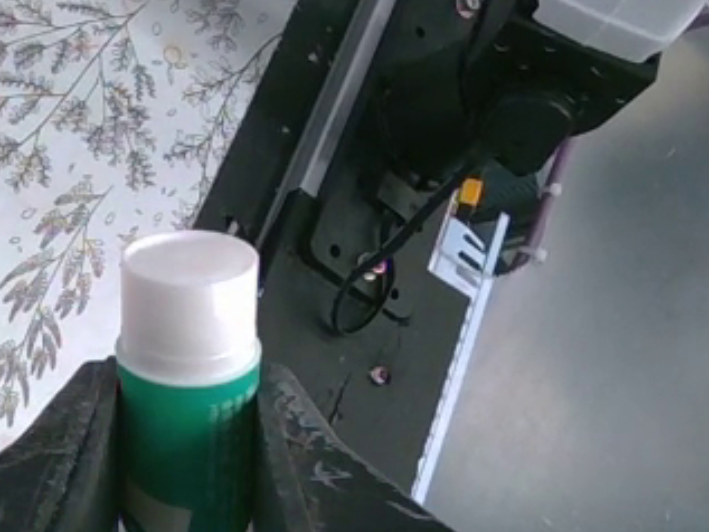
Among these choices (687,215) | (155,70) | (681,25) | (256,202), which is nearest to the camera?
(681,25)

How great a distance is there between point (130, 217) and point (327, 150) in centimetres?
11.5

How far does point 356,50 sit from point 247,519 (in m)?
0.40

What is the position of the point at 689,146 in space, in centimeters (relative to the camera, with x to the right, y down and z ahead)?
(21.8, -8.0, 68.1)

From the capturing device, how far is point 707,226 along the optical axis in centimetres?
67.8

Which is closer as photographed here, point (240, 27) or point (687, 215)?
point (240, 27)

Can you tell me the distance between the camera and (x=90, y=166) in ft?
1.32

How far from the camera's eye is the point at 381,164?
0.49 metres

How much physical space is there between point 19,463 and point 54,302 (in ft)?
0.98

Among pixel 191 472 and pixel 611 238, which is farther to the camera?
pixel 611 238

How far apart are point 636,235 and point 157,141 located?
331 millimetres

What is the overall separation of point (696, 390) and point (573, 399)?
116 mm

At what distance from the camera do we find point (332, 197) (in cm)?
46.9

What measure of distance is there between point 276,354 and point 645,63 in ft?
0.64

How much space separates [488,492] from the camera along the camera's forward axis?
1.687ft

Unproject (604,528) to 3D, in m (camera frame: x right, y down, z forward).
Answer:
(0.137, 0.147, 0.565)

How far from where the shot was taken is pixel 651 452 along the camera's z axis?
603 millimetres

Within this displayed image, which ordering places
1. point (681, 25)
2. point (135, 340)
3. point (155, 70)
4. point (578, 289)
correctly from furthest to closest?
1. point (578, 289)
2. point (155, 70)
3. point (681, 25)
4. point (135, 340)

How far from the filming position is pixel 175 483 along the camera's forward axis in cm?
12.7

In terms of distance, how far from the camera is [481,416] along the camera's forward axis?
520 mm

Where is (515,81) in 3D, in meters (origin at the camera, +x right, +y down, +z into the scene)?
(0.063, -0.075, 0.407)

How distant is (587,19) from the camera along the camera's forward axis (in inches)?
14.66

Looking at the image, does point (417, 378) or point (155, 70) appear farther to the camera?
point (417, 378)
